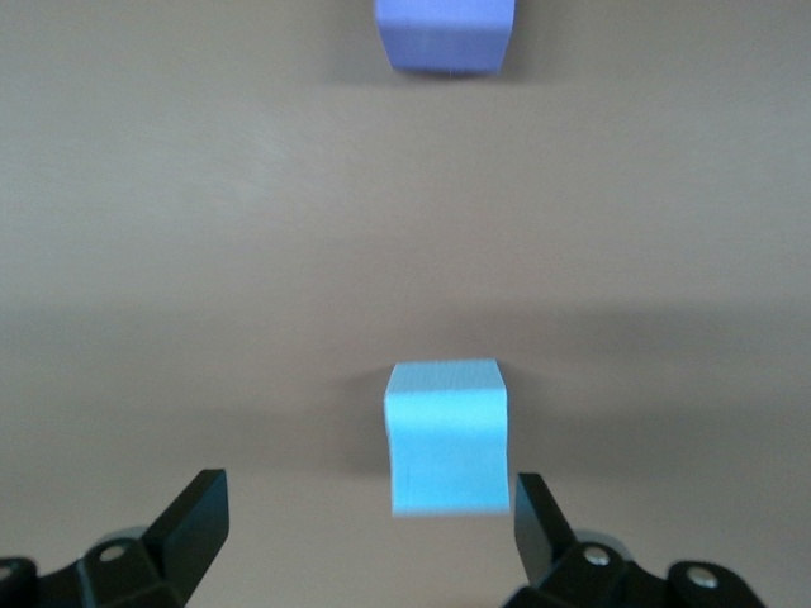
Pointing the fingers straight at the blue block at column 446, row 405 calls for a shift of 28 millimeters right and 8 millimeters up.
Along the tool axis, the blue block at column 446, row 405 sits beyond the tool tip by 58 millimeters.
